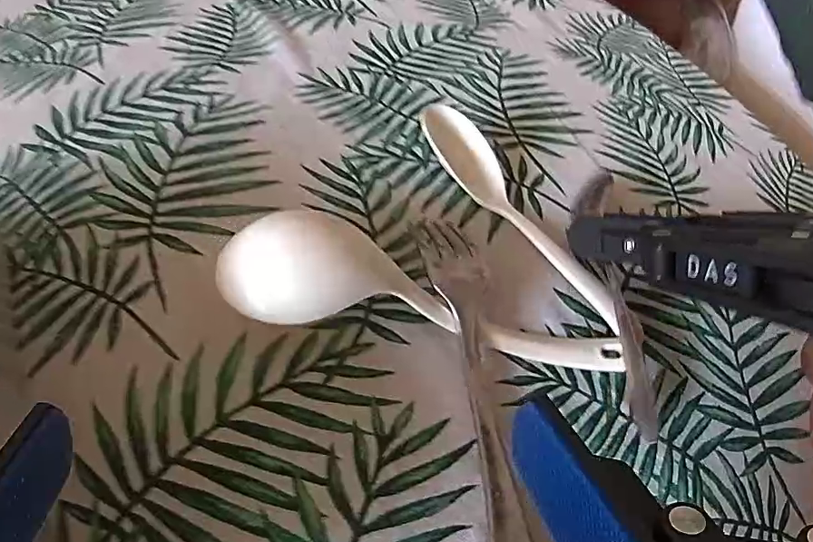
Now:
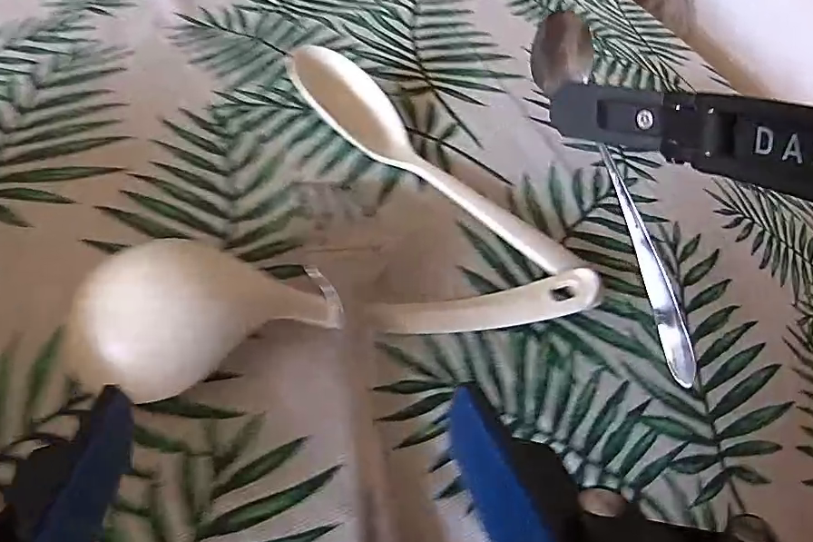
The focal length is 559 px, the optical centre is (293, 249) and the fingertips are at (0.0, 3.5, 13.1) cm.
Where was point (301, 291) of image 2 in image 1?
[435, 303]
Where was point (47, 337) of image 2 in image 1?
[230, 345]
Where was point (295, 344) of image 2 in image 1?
[435, 347]
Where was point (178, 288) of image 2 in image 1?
[340, 301]
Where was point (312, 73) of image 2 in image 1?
[437, 130]
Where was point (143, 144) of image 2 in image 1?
[292, 188]
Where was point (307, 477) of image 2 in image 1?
[450, 449]
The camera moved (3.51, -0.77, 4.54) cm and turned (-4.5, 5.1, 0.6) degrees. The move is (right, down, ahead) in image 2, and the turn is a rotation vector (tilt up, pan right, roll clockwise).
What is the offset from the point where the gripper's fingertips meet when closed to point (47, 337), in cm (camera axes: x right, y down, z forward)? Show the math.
Match in image 1: (230, 345)
Lens distortion: too large to triangulate
Depth by eye ≈ 16.2 cm
Right of the camera ≈ -7.7 cm
Down from the camera ≈ 2.8 cm
Offset = (right, down, depth) - fingertips = (-7.7, 2.8, 16.2) - (0.0, 3.5, 13.1) = (-7.7, -0.7, 3.1) cm
If I closed now, would that point be between the fingertips? no
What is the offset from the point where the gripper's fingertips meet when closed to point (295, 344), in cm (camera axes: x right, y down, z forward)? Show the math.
Match in image 1: (435, 347)
Lens distortion: small
With the camera's turn undone = (435, 347) rotated by (4.5, -5.1, -0.6) degrees = (383, 300)
Disparity in x = 383 - 295 = 88 px
Pixels from centre = 383 - 293 = 90 px
Depth = (focal length * move right - pixels from centre * move ahead) / disparity = (559 * 3.51 - 90 * 4.54) / 88 = (1962.09 - 408.6) / 88 = 1553.49 / 88 = 17.7 cm
Right of the camera = (x - centre x) * depth / focal length = (295 - 293) * 17.7 / 559 = 0.1 cm
Down from the camera = (y - centre y) * depth / focal length = (344 - 249) * 17.7 / 559 = 3.0 cm
Offset = (right, down, depth) - fingertips = (0.1, 3.0, 17.7) - (0.0, 3.5, 13.1) = (0.1, -0.5, 4.6) cm
If I closed now, would that point be between the fingertips? no
